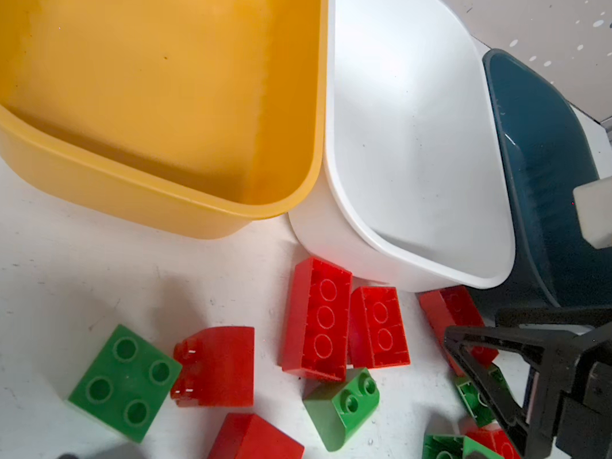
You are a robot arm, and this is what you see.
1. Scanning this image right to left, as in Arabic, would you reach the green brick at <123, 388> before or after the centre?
after
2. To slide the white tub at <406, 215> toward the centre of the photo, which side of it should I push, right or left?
right
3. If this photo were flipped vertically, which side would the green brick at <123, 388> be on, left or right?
left
